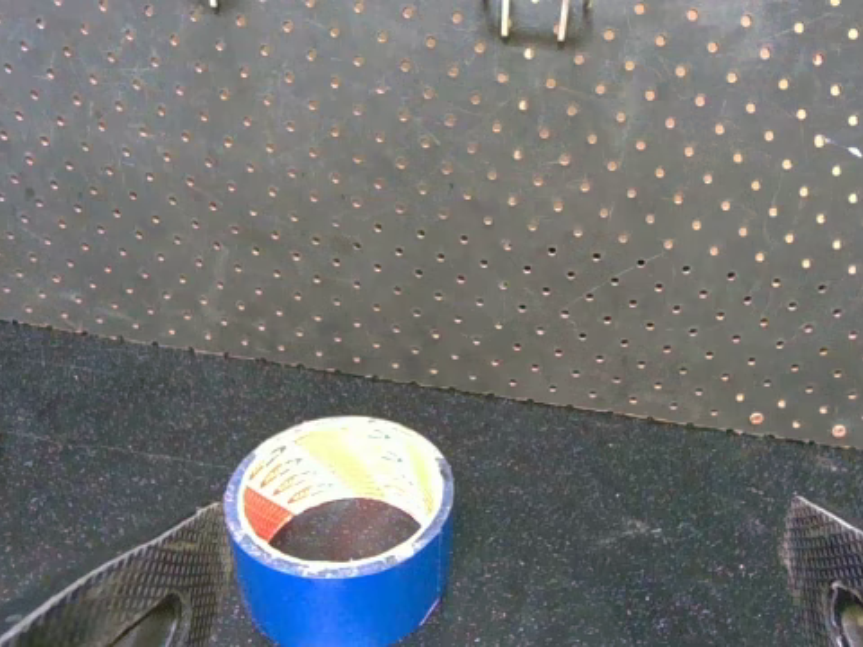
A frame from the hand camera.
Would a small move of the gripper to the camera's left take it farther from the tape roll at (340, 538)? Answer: no
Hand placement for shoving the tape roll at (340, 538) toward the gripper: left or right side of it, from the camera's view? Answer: left
